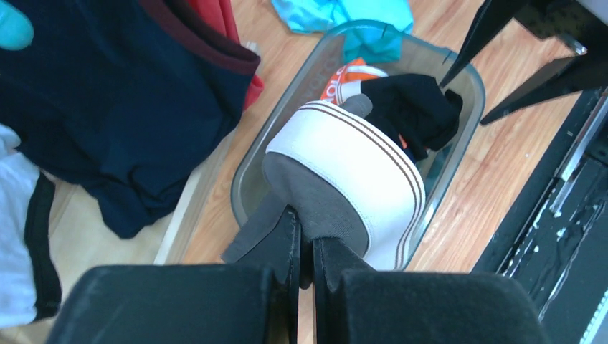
Which object lies further away from the lens, the spot at pixel (383, 61) or the spot at pixel (170, 35)?
Answer: spot at pixel (383, 61)
Please report the distance between the lens and the grey-brown brief located at (344, 179). Report lengths in inches. Number only.
Answer: 4.4
How far from the camera would you say the spot at pixel (188, 175) is? Report lengths in inches. Number only.
Answer: 17.6
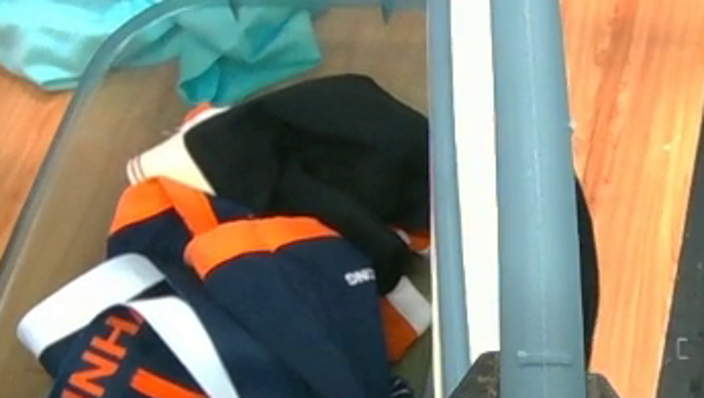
Which object lies further away from the lens, the spot at pixel (64, 37) or the spot at pixel (311, 111)?
Answer: spot at pixel (64, 37)
Please report the distance between the lens and the spot at pixel (196, 282). Report lengths in inches. Number only.
Answer: 18.0
How far from the camera would you say the spot at pixel (121, 237) is? Report lengths in inches. Number only.
Answer: 19.5
